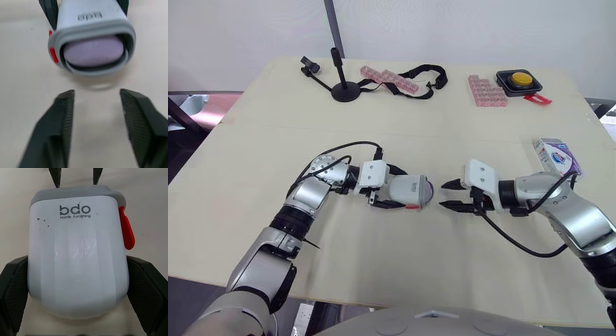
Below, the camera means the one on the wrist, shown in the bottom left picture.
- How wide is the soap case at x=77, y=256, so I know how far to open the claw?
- Around 5.7 cm, I'd say.
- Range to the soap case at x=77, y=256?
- Somewhere near 7.6 cm.
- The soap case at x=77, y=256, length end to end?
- Around 8.2 cm, longest side.
